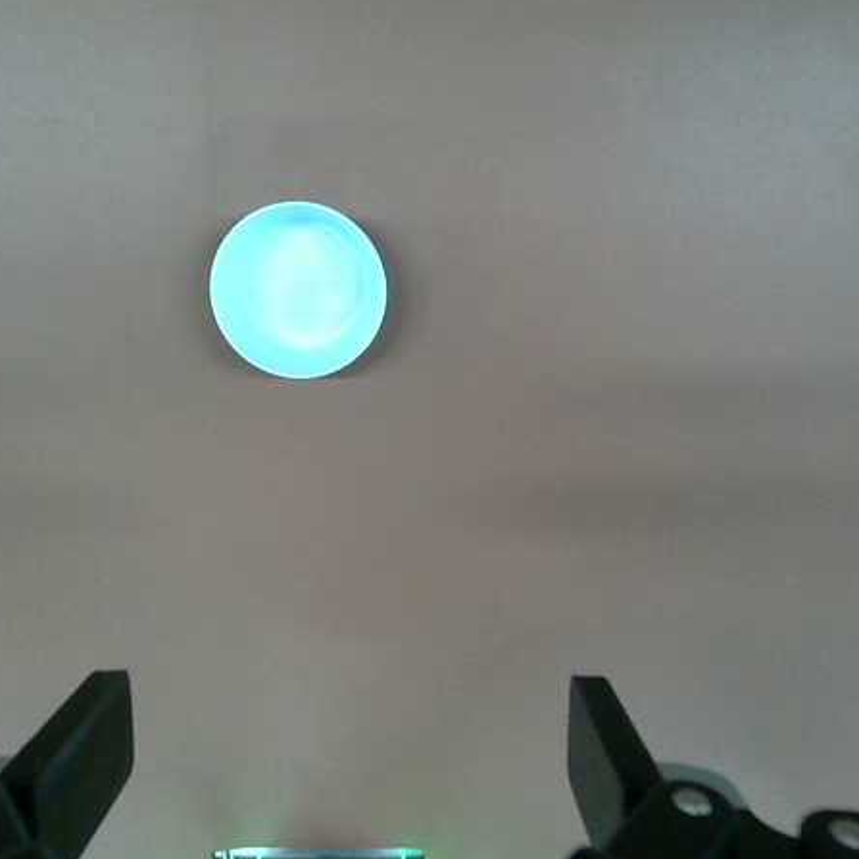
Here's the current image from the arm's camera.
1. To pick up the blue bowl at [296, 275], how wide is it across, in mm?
120
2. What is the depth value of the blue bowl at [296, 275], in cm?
54.3
